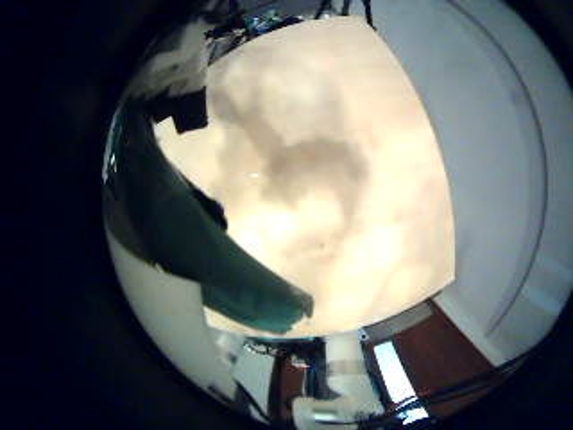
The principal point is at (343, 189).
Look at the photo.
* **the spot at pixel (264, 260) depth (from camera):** 222mm
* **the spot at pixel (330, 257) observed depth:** 227mm
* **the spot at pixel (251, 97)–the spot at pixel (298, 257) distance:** 332mm
